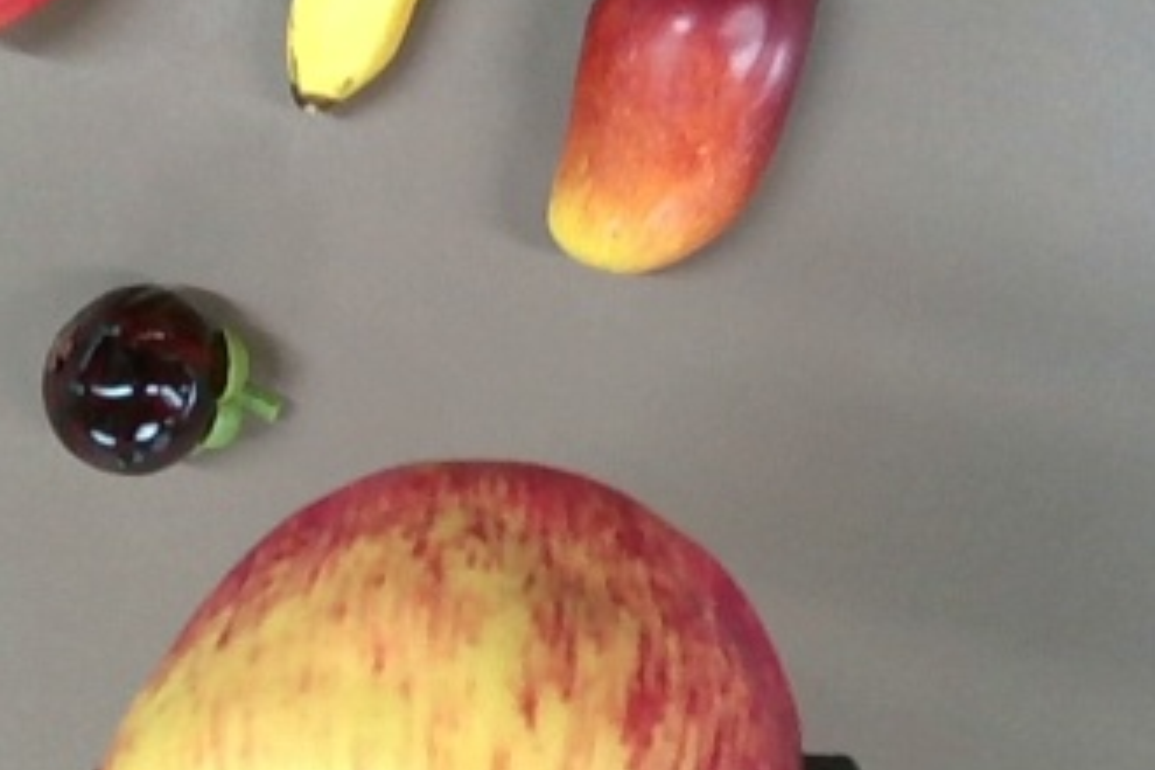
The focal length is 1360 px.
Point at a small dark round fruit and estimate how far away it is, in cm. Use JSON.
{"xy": [145, 383], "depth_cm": 42.8}
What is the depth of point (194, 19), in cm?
45.2
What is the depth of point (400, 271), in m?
0.468
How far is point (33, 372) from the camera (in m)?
0.481
